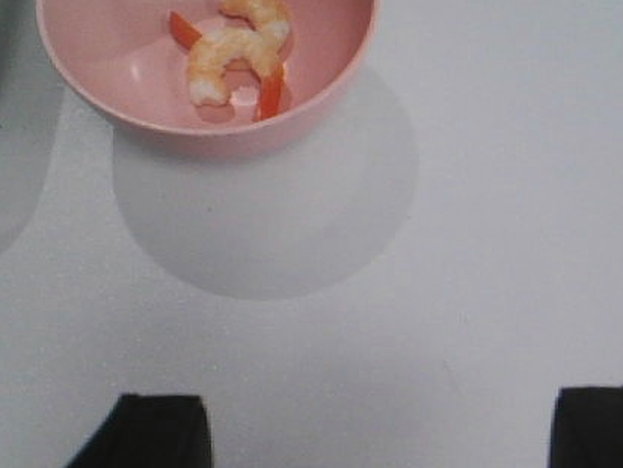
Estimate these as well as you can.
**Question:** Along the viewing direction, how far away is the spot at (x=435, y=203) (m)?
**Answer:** Its depth is about 0.332 m.

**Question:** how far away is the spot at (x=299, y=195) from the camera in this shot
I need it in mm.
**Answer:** It's 334 mm away.

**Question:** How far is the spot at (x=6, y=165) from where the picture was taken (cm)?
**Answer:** It's about 34.1 cm away.

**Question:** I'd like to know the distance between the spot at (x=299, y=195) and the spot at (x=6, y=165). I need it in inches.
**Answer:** The distance is about 5.1 in.

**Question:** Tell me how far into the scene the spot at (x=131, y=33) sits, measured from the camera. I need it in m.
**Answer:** The depth is 0.343 m.

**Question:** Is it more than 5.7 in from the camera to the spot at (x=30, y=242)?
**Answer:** Yes

